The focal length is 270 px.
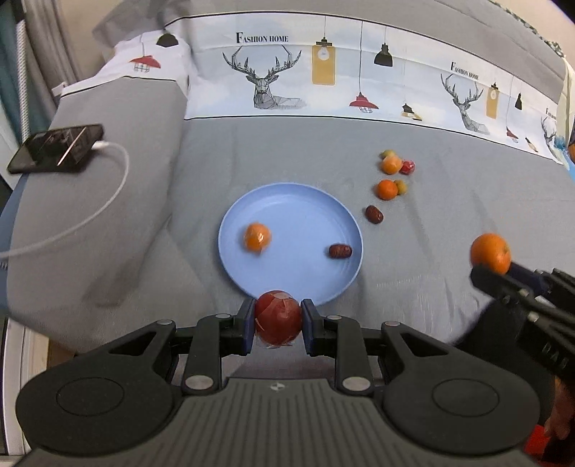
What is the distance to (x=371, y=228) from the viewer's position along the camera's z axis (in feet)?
1.35

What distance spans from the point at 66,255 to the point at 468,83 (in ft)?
3.36

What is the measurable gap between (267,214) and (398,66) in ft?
1.91

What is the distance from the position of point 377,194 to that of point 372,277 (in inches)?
6.57

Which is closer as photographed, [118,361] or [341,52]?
[118,361]

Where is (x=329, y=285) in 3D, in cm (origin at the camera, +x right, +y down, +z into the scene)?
(6.4, 6.0, 35.1)

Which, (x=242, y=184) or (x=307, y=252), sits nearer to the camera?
(x=307, y=252)

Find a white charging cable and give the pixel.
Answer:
(108, 201)

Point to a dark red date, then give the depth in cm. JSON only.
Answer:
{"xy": [340, 250], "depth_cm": 36.6}

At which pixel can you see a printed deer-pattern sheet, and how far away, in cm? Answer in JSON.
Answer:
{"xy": [323, 79], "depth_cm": 59.0}

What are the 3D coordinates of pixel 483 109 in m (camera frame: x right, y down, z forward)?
(0.681, -0.443, 0.626)

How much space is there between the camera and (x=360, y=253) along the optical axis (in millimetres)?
360

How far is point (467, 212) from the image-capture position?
442 mm

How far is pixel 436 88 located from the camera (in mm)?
602

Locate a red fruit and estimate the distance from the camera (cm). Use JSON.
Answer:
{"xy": [277, 318], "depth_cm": 13.0}

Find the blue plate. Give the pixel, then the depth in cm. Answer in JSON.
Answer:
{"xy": [306, 212], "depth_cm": 41.1}

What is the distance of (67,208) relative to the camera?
0.715 ft

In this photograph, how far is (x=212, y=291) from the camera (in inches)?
13.37

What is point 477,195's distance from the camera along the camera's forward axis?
1.541ft

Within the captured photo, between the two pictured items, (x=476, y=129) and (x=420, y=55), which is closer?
(x=420, y=55)

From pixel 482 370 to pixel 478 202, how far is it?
0.56m

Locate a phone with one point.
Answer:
[56, 147]

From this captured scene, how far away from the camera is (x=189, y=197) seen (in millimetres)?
420
